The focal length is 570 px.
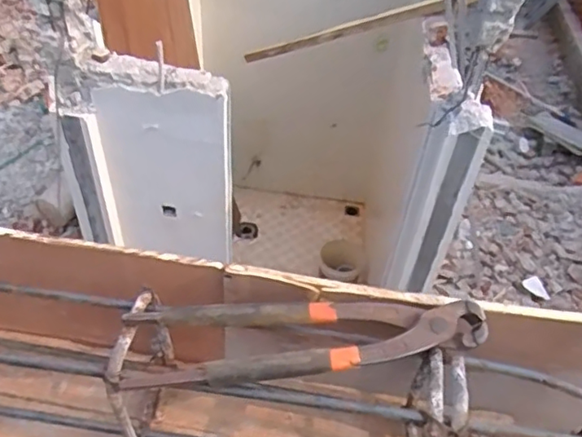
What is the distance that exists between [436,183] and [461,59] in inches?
27.12

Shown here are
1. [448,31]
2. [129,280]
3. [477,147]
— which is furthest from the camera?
[448,31]

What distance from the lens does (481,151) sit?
200.3 centimetres

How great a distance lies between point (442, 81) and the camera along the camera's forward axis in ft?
7.77

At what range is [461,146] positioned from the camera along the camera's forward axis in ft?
6.47

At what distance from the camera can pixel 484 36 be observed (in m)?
1.74

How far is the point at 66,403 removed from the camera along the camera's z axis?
441 mm

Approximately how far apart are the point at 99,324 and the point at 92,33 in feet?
5.91

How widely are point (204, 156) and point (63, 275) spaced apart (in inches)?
72.58

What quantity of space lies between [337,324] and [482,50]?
165.6 centimetres

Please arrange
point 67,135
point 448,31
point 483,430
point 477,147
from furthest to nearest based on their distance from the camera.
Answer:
point 448,31, point 67,135, point 477,147, point 483,430

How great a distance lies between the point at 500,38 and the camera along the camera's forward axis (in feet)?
5.82

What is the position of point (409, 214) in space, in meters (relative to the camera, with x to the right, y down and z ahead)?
(0.473, -0.015, 2.331)

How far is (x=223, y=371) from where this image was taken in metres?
0.34

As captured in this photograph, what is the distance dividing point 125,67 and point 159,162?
392 mm

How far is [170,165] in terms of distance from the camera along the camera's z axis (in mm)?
2275

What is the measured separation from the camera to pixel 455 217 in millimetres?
2269

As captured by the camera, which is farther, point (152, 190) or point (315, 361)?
point (152, 190)

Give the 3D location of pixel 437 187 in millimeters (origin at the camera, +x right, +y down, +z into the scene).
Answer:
(534, -114, 2120)

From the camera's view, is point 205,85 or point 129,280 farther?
point 205,85

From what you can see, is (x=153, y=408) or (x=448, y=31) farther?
(x=448, y=31)

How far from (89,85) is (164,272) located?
1.89 meters

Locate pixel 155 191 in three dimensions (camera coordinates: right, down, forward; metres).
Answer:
(-0.563, -0.113, 2.347)
